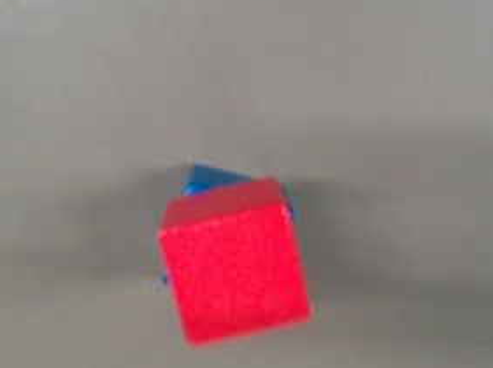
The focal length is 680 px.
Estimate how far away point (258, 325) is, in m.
0.263
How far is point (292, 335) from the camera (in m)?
0.371
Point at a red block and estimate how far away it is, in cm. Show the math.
Location: (225, 239)
Endpoints: (169, 275), (296, 245)
Apparent span = sqrt((296 - 169)^2 + (275 - 245)^2) = 130 px
Real span ≈ 4.9 cm
Depth = focal length * real span / apparent span = 680 * 4.9 / 130 = 25.6 cm
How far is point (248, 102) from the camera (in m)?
0.341
